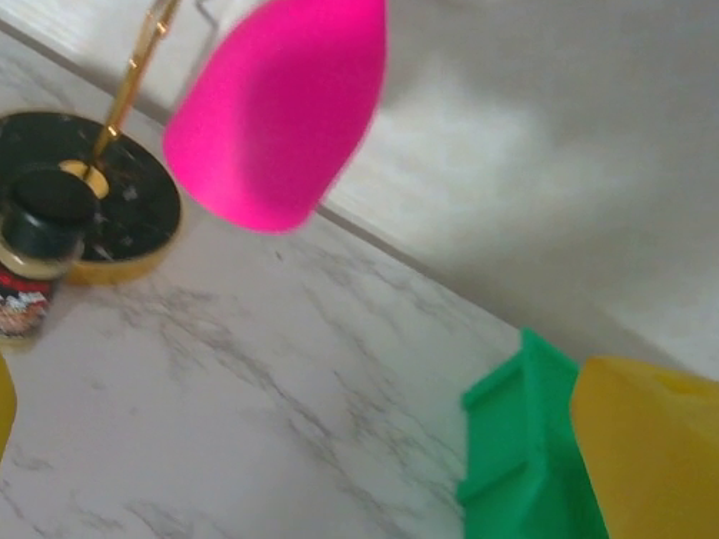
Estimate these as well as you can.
> How much more forward travel do the fingers need to be level with the small spice jar @ (25, 260)?
[A] 140 mm
[B] 74 mm
[A] 140 mm
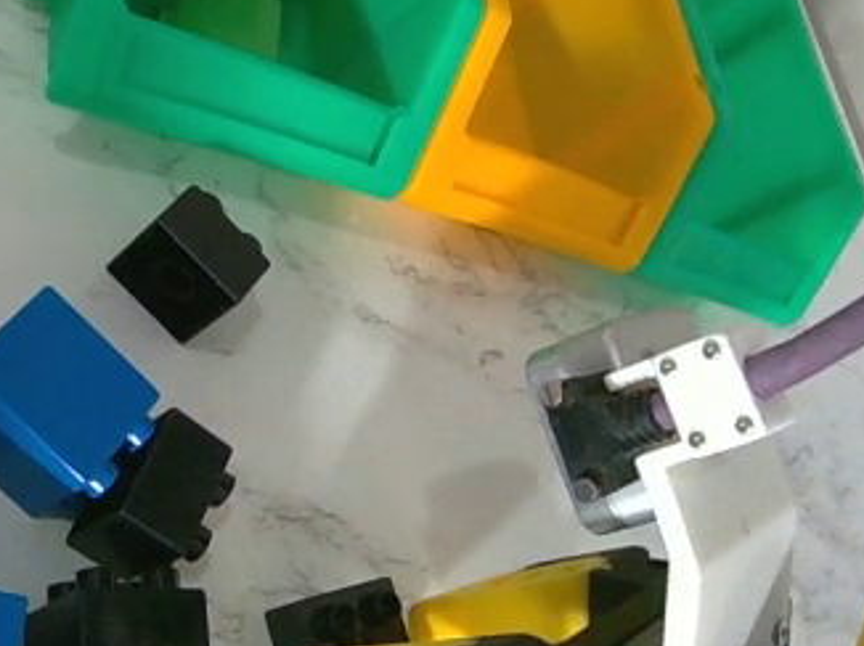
> How much more forward travel do the fingers need to be level with the orange bin @ (565, 186)?
[A] 279 mm
[B] 184 mm
[A] 279 mm
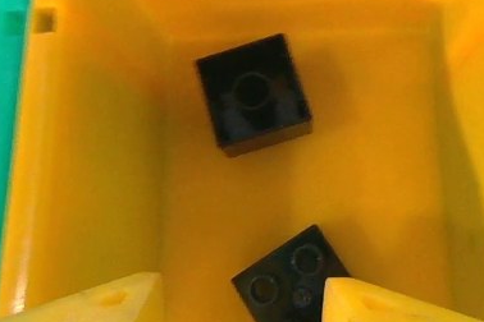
> How much more forward travel do the fingers need to be level with the yellow-orange bin @ (76, 129)?
[A] 23 mm
[B] 40 mm
[B] 40 mm
